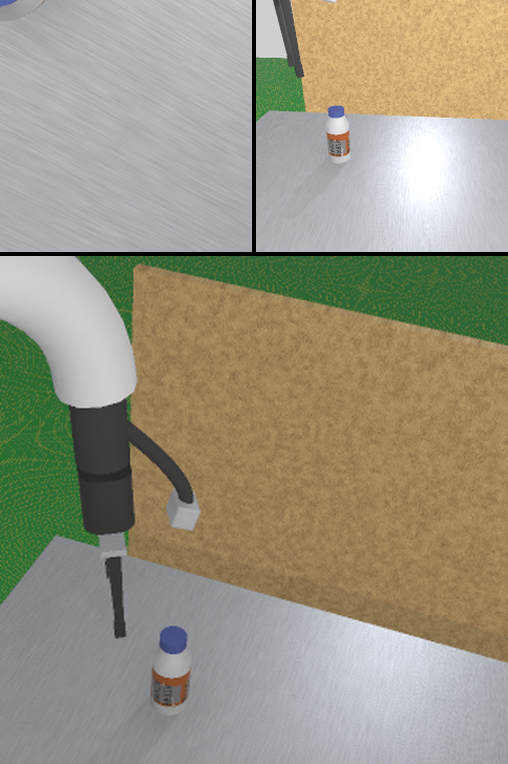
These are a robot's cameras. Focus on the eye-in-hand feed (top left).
What distance is point column 3, row 184 from the camera at? (in meters) Answer: 0.305
distance from camera to point column 70, row 181? (in meters) Answer: 0.311
Let me know the depth of point column 78, row 32. (in meters) Answer: 0.284
How far does point column 29, row 58 lie from the point of view of this shot? (in meters) Answer: 0.285
If I'm looking through this camera, how far away is point column 74, row 237? (in meters) Answer: 0.323
